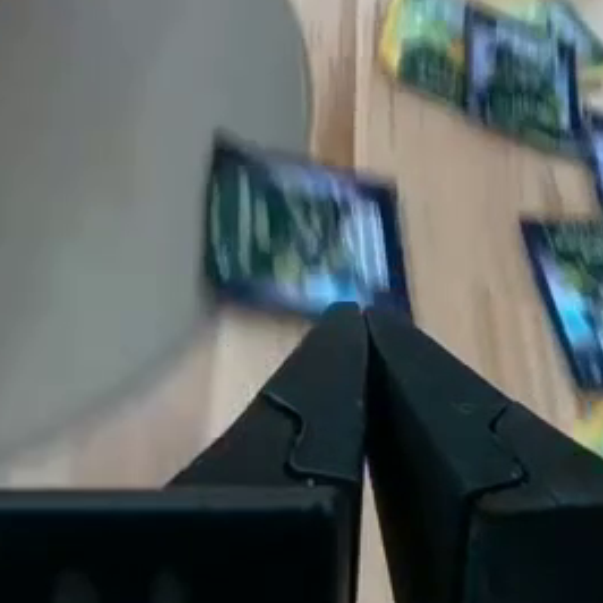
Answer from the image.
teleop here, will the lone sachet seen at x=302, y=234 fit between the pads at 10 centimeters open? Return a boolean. True
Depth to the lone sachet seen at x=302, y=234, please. Maybe 258 millimeters.
